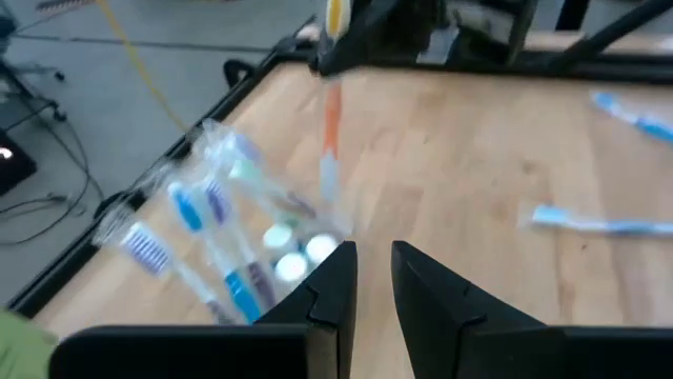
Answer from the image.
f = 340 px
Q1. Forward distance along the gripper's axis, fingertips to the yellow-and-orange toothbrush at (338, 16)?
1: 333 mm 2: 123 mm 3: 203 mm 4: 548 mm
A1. 2

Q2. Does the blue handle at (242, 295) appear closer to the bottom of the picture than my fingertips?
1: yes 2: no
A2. 1

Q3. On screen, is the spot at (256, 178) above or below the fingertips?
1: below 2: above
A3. 2

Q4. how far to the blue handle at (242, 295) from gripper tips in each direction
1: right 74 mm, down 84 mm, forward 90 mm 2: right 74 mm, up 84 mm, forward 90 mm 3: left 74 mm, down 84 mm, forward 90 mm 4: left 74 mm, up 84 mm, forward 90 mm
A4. 3

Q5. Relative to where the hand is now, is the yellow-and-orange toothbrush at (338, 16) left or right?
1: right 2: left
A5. 2

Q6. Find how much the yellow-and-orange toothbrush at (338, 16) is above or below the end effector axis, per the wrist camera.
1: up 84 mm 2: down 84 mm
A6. 1

